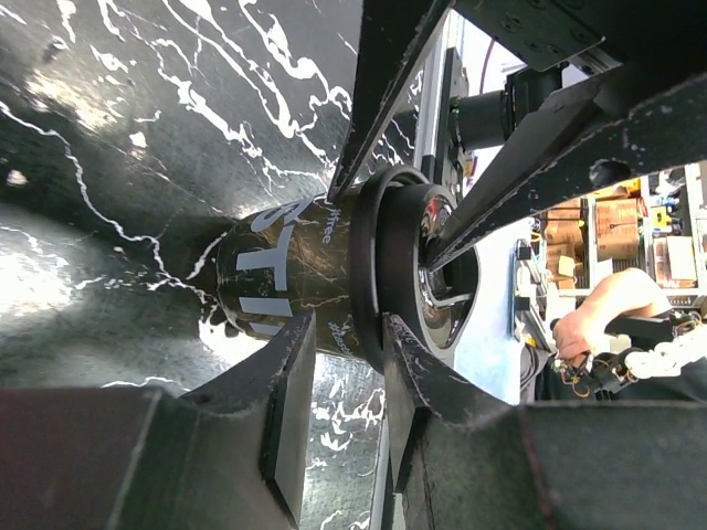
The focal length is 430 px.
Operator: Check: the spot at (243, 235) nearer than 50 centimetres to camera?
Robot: Yes
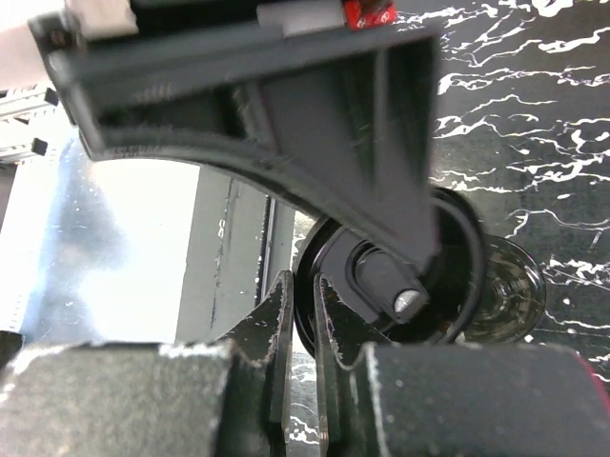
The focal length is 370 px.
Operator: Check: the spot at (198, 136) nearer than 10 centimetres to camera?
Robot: Yes
